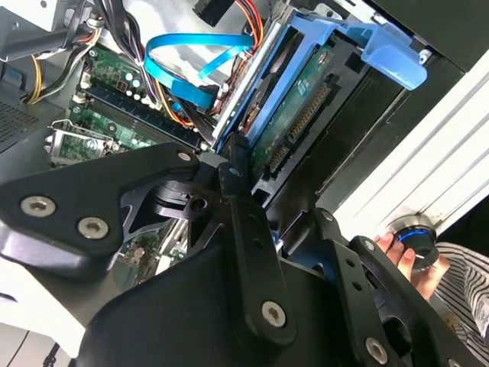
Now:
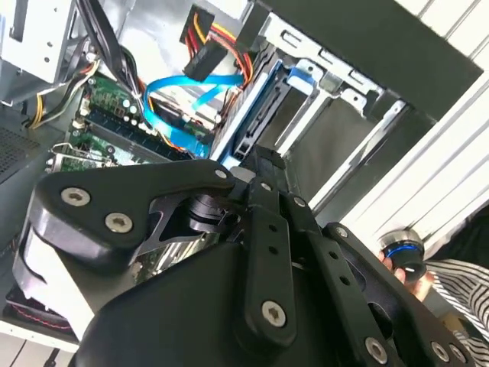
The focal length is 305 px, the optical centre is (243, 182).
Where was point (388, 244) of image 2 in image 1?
[398, 229]
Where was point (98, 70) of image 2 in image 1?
[99, 41]
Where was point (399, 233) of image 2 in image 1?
[410, 218]
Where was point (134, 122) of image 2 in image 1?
[136, 97]
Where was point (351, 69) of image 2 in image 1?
[375, 11]
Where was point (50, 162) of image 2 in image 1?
[50, 139]
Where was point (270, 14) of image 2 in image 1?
out of view
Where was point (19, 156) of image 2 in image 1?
[17, 130]
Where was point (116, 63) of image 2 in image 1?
[119, 23]
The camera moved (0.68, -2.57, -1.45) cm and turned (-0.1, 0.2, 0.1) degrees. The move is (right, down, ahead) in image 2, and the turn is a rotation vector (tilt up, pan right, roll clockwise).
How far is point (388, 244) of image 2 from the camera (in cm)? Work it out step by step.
Same point in image 1: (398, 229)
Lens distortion: small
Corrected for the turn = (398, 229) rotated by (0.1, -0.2, -0.1) degrees = (397, 228)
Parallax in y = 228 − 244 = -16 px
Pixels from centre = 228 − 182 = 46 px
Depth = (focal length × move down − pixels from centre × move ahead) ÷ parallax = (305 × (-2.57) − 46 × (-1.45)) ÷ (-16) = (-783.85 − (-66.7)) ÷ (-16) = -717.15 ÷ (-16) = 44.8 cm
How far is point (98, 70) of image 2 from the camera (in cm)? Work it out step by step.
Same point in image 1: (99, 41)
Lens distortion: small
Corrected for the turn = (99, 41) rotated by (0.1, -0.2, -0.1) degrees = (97, 40)
Parallax in y = 40 − 70 = -30 px
Pixels from centre = 40 − 182 = -142 px
Depth = (focal length × move down − pixels from centre × move ahead) ÷ parallax = (305 × (-2.57) − (-142) × (-1.45)) ÷ (-30) = (-783.85 − 205.9) ÷ (-30) = -989.75 ÷ (-30) = 33.0 cm
